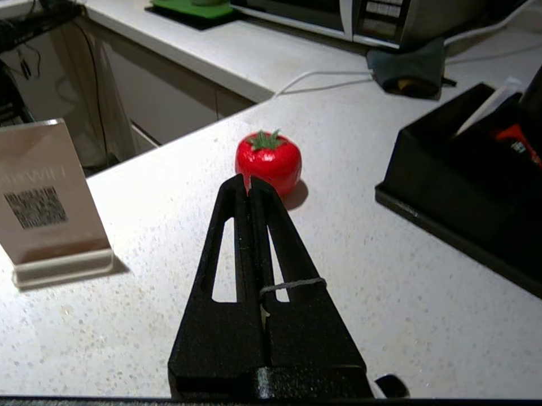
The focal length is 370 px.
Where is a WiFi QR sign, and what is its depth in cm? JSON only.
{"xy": [35, 203], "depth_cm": 32.7}
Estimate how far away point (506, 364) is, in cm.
28.5
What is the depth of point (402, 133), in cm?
35.4
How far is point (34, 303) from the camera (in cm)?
34.6
